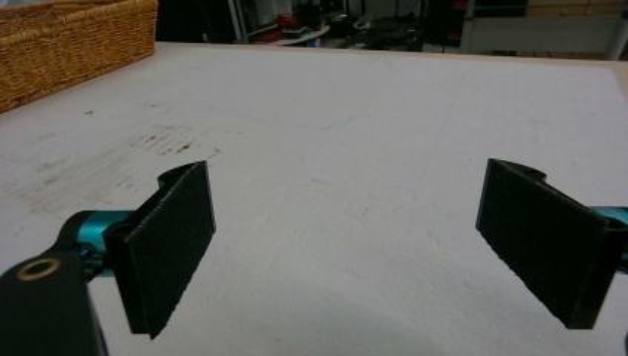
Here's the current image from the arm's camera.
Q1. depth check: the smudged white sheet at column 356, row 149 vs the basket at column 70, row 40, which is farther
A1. the basket

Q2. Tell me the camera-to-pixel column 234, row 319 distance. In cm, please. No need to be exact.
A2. 14 centimeters

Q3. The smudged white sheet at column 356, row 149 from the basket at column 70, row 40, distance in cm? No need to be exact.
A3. 43 centimeters

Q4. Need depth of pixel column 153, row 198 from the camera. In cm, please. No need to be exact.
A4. 8 centimeters

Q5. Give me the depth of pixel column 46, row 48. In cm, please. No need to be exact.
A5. 40 centimeters

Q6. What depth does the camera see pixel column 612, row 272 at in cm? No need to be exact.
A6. 6 centimeters

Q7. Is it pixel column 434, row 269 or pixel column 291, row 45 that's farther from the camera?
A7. pixel column 291, row 45

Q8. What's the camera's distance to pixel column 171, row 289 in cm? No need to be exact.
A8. 7 centimeters

